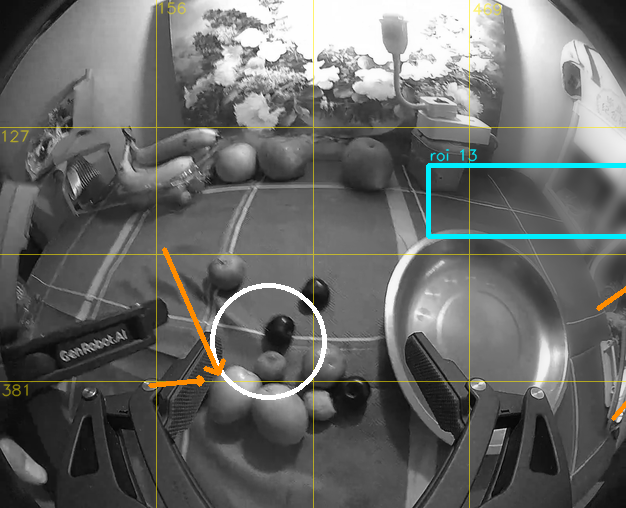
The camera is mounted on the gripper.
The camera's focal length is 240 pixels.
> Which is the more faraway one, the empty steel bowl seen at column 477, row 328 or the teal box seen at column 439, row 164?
teal box
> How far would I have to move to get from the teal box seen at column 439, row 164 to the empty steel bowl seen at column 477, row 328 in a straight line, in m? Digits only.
0.233
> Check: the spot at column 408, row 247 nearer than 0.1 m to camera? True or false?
False.
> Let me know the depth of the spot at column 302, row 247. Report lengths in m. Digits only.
0.273
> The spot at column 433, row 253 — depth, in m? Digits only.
0.234
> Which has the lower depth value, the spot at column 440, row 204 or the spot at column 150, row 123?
spot at column 440, row 204
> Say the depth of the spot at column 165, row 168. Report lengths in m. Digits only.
0.305
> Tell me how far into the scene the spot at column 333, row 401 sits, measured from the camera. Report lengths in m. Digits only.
0.165
